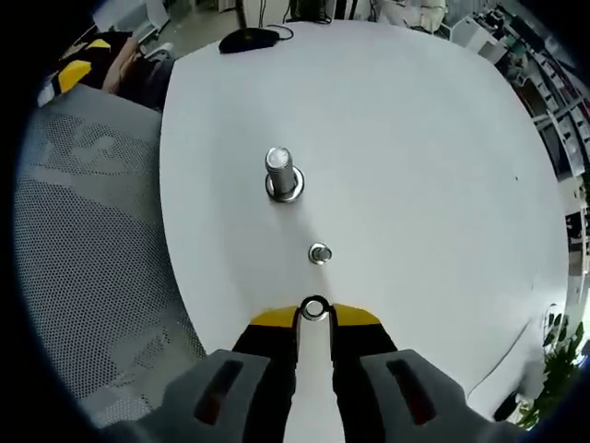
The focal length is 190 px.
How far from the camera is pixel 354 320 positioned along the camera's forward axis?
85 mm

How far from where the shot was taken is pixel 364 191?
197mm

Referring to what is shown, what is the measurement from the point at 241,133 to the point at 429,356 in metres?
0.368

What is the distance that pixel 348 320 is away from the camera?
8.6cm

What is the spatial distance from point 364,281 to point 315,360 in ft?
0.332

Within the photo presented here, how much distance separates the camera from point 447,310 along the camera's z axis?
179mm

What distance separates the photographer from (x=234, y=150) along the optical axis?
20.1 centimetres

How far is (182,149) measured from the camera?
0.659 feet

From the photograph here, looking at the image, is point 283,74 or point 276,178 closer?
point 276,178

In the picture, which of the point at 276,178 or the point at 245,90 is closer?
the point at 276,178

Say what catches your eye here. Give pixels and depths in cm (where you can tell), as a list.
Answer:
- big bolt (281, 173): 13.5 cm
- washer (314, 308)
- white table (415, 166): 20.5 cm

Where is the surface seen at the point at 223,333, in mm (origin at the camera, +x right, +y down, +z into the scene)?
(-90, 120, 169)

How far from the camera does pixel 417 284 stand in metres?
0.184

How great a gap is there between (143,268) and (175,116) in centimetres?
21.7

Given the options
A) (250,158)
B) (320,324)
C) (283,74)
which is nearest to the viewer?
(320,324)

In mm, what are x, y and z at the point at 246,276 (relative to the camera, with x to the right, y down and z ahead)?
(-60, 54, 180)

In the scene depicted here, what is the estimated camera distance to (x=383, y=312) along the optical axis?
17.8 centimetres

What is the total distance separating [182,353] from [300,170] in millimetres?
268
